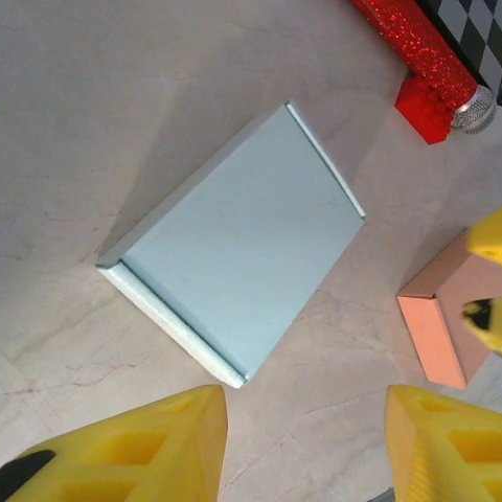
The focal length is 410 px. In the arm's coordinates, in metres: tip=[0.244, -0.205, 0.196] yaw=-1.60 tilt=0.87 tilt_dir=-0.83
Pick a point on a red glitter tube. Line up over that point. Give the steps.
Red glitter tube: pixel (403, 23)
Going straight down, the gripper lands at: (98, 341)
Gap right in the picture ≈ 0.223 m
Gap up in the picture ≈ 0.264 m
Picture right, in the arm's axes = (cos(yaw), sin(yaw)) = (cos(-1.60), sin(-1.60)) = (-0.029, -1.000)
Picture up, in the arm's axes = (-sin(yaw), cos(yaw)) = (1.000, -0.029)
Move = gap right × picture right + gap up × picture up = 0.223 × (-0.029, -1.000) + 0.264 × (1.000, -0.029) = (0.258, -0.231) m
Goal = tip + move = (0.244, -0.205) + (0.258, -0.231) = (0.502, -0.436) m
Distance to move = √(0.258² + (-0.231)²) = 0.346 m
Lined up before moving (within 0.02 m)? 0.346 ≥ 0.02, so no
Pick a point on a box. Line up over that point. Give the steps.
Box: pixel (458, 277)
Going straight down, the gripper lands at: (98, 341)
Gap right in the picture ≈ 0.293 m
Gap up in the picture ≈ 0.042 m
Picture right, in the arm's axes = (cos(yaw), sin(yaw)) = (cos(-1.60), sin(-1.60)) = (-0.029, -1.000)
Picture up, in the arm's axes = (-sin(yaw), cos(yaw)) = (1.000, -0.029)
Move = gap right × picture right + gap up × picture up = 0.293 × (-0.029, -1.000) + 0.042 × (1.000, -0.029) = (0.034, -0.294) m
Goal = tip + move = (0.244, -0.205) + (0.034, -0.294) = (0.278, -0.499) m
Distance to move = √(0.034² + (-0.294)²) = 0.296 m
Lined up before moving (within 0.02 m)? 0.296 ≥ 0.02, so no
